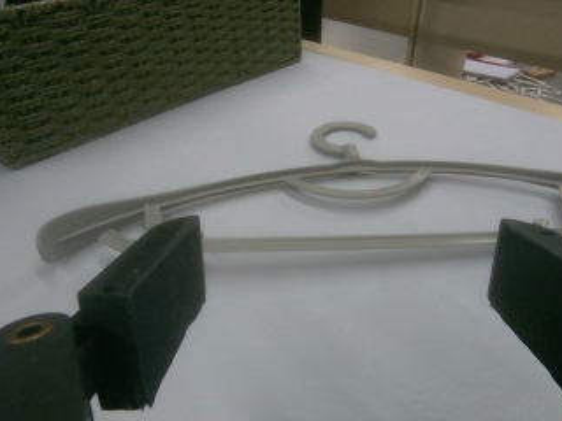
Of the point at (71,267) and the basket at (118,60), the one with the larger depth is the basket at (118,60).
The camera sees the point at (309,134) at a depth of 374 millimetres.
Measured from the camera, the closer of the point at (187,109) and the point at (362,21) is the point at (187,109).
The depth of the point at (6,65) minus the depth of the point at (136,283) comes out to 248 millimetres.
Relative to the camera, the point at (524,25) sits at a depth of 1364 millimetres.
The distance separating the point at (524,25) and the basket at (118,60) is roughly 1565 millimetres.
